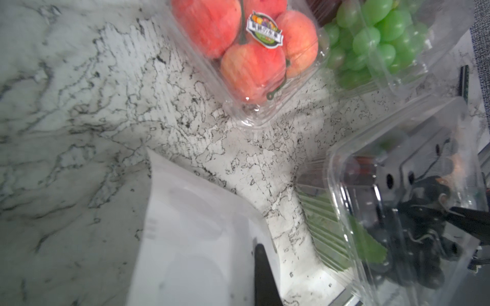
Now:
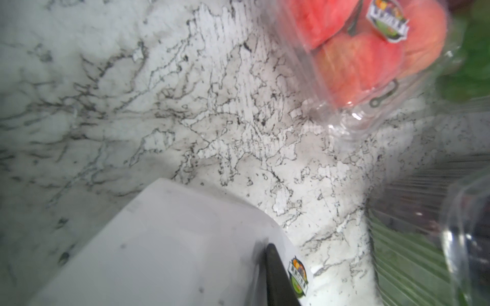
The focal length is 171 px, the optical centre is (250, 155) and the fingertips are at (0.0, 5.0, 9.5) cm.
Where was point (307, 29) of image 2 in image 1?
[203, 43]
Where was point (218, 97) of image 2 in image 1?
[138, 107]
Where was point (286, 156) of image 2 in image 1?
[214, 152]
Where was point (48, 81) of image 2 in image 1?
out of view
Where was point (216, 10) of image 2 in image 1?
[123, 28]
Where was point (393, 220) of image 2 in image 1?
[317, 190]
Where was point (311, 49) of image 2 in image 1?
[214, 58]
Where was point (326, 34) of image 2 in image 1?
[220, 45]
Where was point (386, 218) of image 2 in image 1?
[312, 190]
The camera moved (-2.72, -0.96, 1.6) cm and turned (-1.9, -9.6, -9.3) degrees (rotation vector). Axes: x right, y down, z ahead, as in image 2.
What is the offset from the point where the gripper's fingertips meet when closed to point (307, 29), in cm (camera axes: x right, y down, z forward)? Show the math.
Match in image 1: (203, 43)
Lens distortion: small
Without the rotation = (203, 43) rotated by (1.9, 9.6, 9.3) degrees = (251, 34)
Shift in x = 251 - 307 = -56 px
Pixels from centre = 251 - 250 = 1 px
Depth = (focal length * move right - pixels from centre * move ahead) / shift = (171 * (-2.72) - 1 * 1.6) / (-56) = (-465.12 - 1.6) / (-56) = -466.72 / (-56) = 8.3 cm
Right of the camera: about 2.8 cm
Down from the camera: about -5.8 cm
From the fingertips = (right, down, depth) - fingertips = (2.8, -5.8, 8.3) - (0.0, 5.0, 9.5) = (2.8, -10.8, -1.2) cm
Between the fingers? no
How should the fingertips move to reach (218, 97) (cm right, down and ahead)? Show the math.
Match in image 1: (138, 107)
Lens distortion: small
Without the rotation = (138, 107) rotated by (1.9, 9.6, 9.3) degrees = (183, 91)
Shift in x = 183 - 218 = -35 px
Pixels from centre = 183 - 250 = -67 px
Depth = (focal length * move right - pixels from centre * move ahead) / shift = (171 * (-2.72) - (-67) * 1.6) / (-35) = (-465.12 - (-107.2)) / (-35) = -357.92 / (-35) = 10.2 cm
Right of the camera: about -1.9 cm
Down from the camera: about -3.3 cm
From the fingertips = (right, down, depth) - fingertips = (-1.9, -3.3, 10.2) - (0.0, 5.0, 9.5) = (-1.9, -8.3, 0.7) cm
Between the fingers? no
